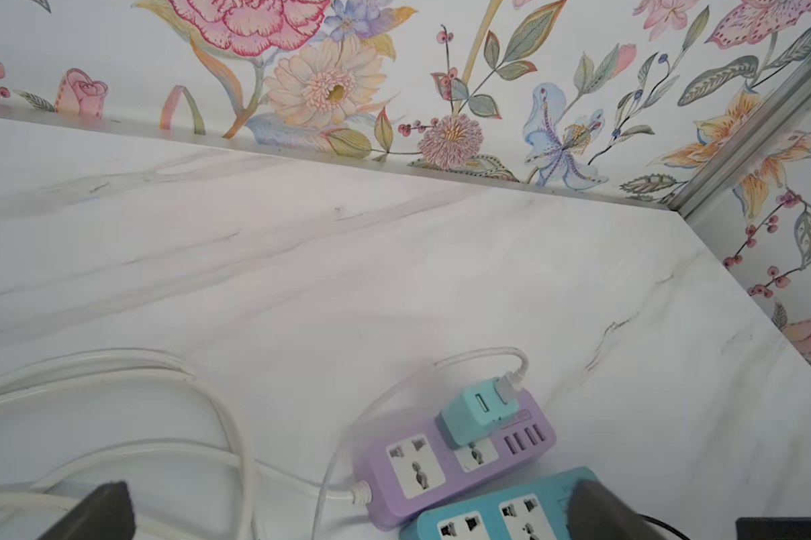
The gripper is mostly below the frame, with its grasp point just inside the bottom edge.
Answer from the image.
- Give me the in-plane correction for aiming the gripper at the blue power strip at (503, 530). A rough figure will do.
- right 10 centimeters, then down 19 centimeters
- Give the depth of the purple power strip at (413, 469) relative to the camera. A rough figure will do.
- 31 centimeters
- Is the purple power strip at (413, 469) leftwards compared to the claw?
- no
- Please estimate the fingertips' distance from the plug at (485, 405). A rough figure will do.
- 23 centimeters
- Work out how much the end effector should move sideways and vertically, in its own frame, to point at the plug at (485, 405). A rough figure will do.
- right 9 centimeters, then down 13 centimeters
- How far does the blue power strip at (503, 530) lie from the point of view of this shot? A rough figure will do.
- 29 centimeters
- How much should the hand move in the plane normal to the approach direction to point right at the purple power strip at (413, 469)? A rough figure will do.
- right 4 centimeters, then down 17 centimeters
